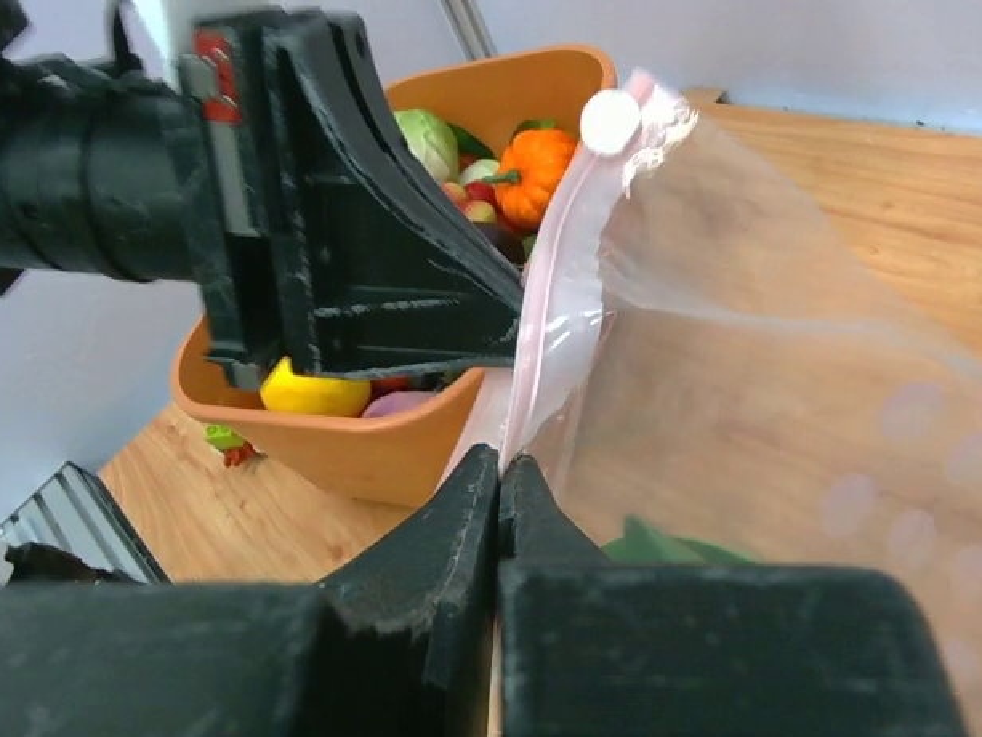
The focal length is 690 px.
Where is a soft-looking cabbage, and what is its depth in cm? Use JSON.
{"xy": [430, 136], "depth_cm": 60.1}
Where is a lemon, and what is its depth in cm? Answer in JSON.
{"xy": [293, 393], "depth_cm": 47.6}
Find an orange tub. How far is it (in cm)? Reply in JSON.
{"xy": [374, 460], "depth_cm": 42.7}
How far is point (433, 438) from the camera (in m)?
0.394
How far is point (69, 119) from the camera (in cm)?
18.9
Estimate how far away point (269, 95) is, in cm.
17.1
